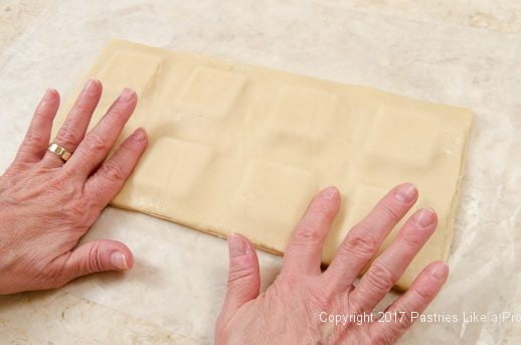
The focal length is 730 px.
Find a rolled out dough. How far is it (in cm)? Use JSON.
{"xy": [278, 146], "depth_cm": 53.0}
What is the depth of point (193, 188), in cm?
51.7
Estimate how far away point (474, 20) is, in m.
0.600
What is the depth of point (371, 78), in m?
0.576
